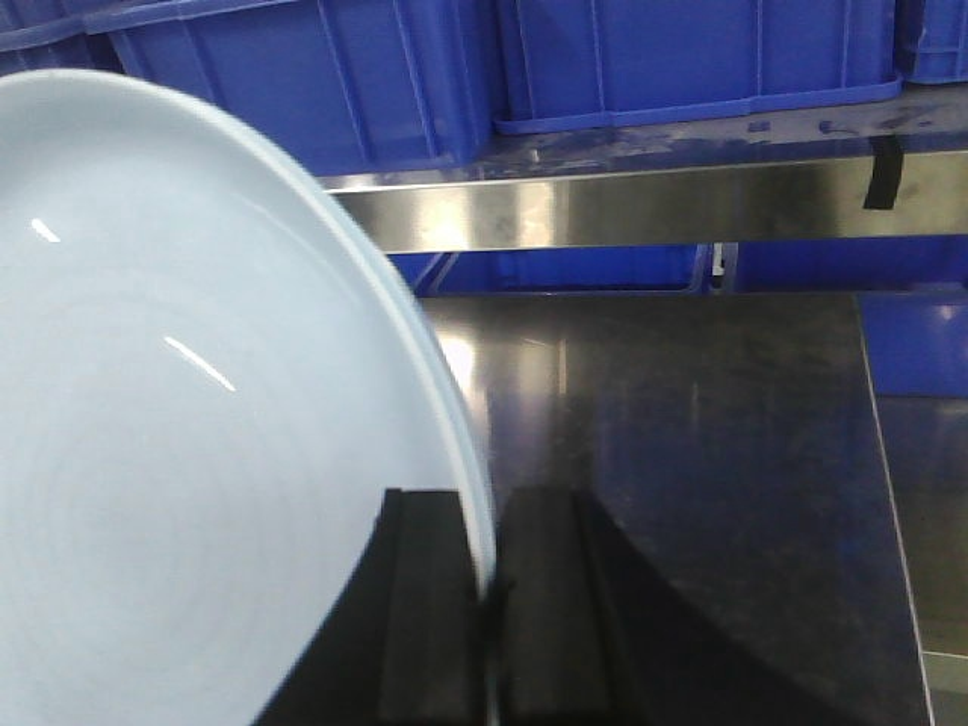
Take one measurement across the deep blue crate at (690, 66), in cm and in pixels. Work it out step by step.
Real size ≈ 32.8 cm
Endpoints: (507, 66), (893, 66)
Size in the image = 893 - 507 = 386 px
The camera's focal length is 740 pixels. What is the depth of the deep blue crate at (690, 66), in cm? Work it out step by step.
Depth = focal length · real size / size in the image = 740 · 32.8 / 386 = 62.9 cm
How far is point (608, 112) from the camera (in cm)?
68.9
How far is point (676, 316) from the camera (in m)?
0.56
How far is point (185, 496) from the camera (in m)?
0.16
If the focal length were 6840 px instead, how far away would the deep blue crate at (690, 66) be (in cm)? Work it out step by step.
Depth = focal length · real size / size in the image = 6840 · 32.8 / 386 = 581.2 cm
